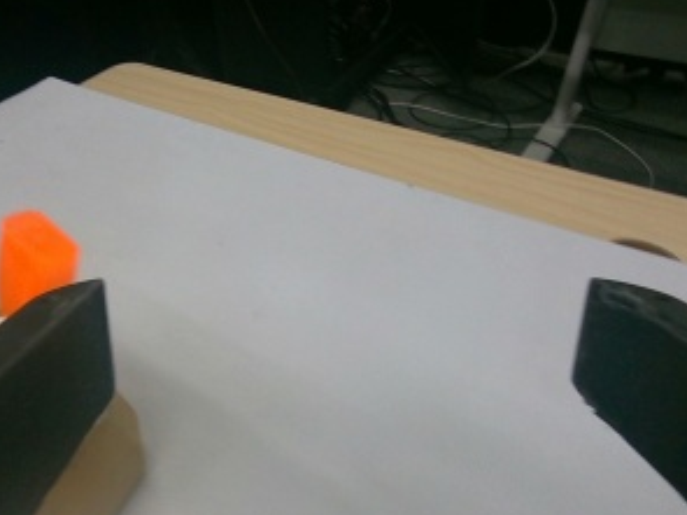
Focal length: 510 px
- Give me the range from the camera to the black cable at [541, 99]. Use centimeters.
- 162.7 centimeters.
